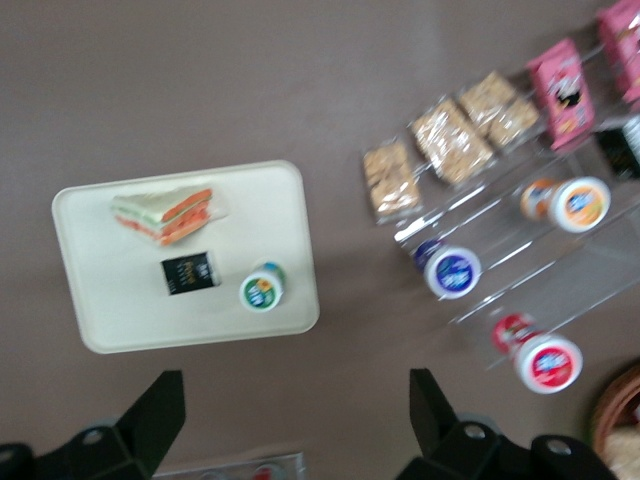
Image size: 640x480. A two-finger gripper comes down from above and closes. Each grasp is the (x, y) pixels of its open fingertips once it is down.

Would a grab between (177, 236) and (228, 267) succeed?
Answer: No

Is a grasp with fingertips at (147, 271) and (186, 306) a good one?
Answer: No

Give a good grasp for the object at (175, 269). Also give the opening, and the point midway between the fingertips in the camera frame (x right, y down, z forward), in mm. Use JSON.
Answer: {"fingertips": [[164, 257], [213, 289]], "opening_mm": 90, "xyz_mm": [-210, 52, 596]}

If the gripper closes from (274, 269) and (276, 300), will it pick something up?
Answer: No

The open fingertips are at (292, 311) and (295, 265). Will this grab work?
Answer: No

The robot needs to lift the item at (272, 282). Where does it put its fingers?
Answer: [[241, 272], [287, 298]]

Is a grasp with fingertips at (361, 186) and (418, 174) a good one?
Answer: Yes

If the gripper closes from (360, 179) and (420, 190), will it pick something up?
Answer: Yes

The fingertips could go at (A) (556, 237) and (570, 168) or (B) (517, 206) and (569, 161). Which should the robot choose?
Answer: A

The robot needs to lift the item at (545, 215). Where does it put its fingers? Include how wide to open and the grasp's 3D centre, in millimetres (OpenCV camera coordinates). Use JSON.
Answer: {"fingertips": [[559, 236], [573, 170]], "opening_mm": 76, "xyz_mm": [277, -42, 437]}

